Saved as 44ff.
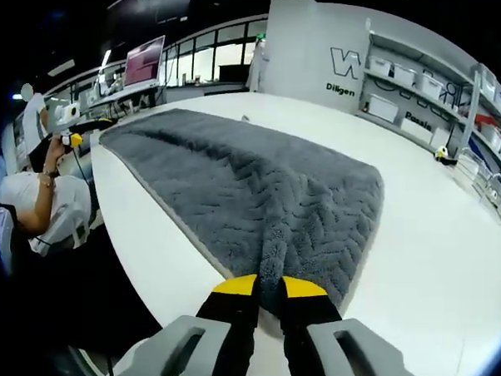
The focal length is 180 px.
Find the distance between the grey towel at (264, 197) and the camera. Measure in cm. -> 17.9 centimetres
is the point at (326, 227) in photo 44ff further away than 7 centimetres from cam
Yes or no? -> yes
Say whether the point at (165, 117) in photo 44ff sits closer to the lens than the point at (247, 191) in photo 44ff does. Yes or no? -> no
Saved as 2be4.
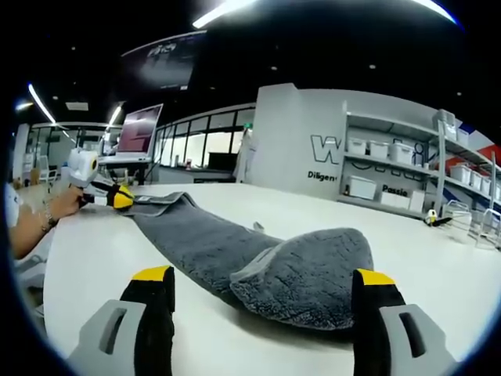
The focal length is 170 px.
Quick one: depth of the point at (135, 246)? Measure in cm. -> 19.0 centimetres
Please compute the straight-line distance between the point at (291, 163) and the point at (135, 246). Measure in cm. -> 279.1 centimetres
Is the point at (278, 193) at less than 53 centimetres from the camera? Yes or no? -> no
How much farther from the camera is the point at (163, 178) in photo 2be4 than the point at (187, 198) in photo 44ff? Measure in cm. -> 221.9 centimetres
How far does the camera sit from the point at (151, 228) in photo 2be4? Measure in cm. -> 23.5 centimetres
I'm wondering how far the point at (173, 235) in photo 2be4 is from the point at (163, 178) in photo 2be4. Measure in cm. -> 264.2 centimetres
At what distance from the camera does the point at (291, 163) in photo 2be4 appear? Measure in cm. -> 281.2 centimetres
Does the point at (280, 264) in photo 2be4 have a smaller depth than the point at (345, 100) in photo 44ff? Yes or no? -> yes
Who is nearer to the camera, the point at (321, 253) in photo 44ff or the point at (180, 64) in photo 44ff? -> the point at (321, 253) in photo 44ff
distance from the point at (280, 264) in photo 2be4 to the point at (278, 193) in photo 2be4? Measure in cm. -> 78.8 centimetres
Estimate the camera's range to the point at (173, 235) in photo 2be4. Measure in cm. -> 23.5 centimetres
